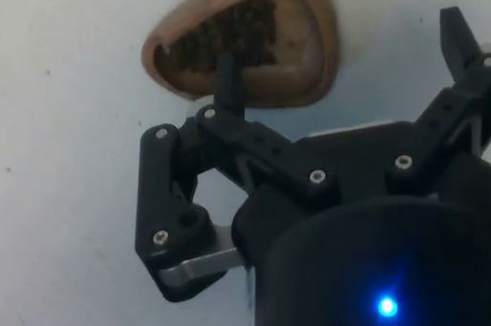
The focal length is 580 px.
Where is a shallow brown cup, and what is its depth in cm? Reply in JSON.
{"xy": [304, 41], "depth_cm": 29.3}
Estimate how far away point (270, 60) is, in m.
0.300
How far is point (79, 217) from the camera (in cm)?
37.5
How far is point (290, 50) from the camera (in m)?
0.296
